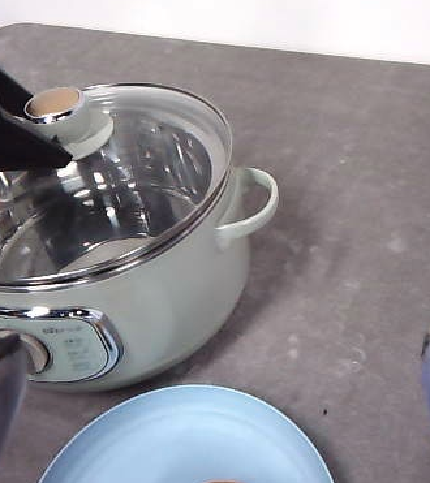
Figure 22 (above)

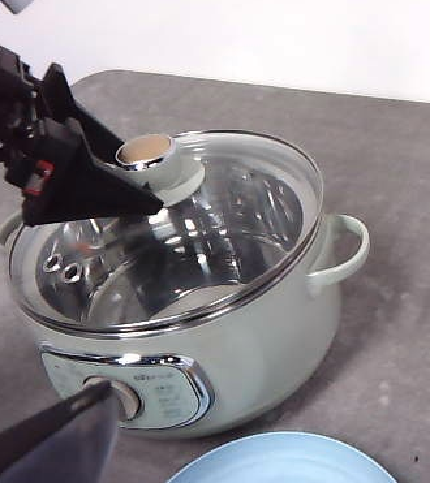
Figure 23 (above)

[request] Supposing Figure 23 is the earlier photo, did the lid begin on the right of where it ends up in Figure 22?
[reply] yes
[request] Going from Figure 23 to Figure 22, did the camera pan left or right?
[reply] right
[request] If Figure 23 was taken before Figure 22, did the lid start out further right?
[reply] yes
